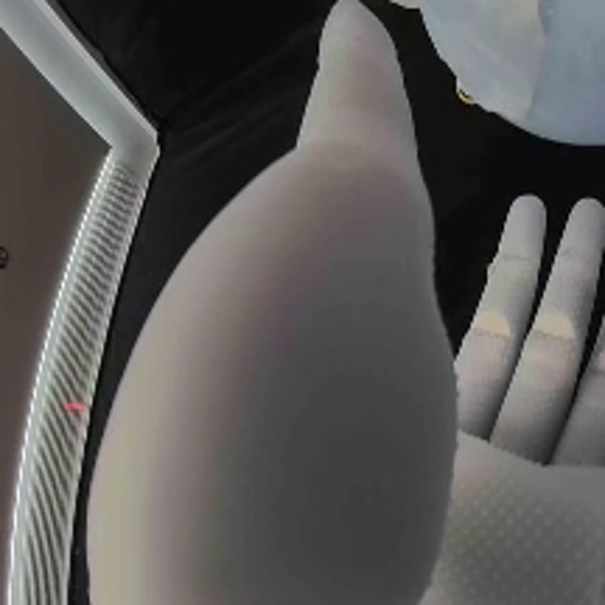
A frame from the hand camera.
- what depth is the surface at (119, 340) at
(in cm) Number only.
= 148.7
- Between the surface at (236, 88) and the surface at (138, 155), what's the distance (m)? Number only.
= 0.548
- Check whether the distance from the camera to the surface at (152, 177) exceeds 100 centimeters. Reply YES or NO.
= YES
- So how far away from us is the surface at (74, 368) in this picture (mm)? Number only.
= 1406
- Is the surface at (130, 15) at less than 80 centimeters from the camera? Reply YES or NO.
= NO
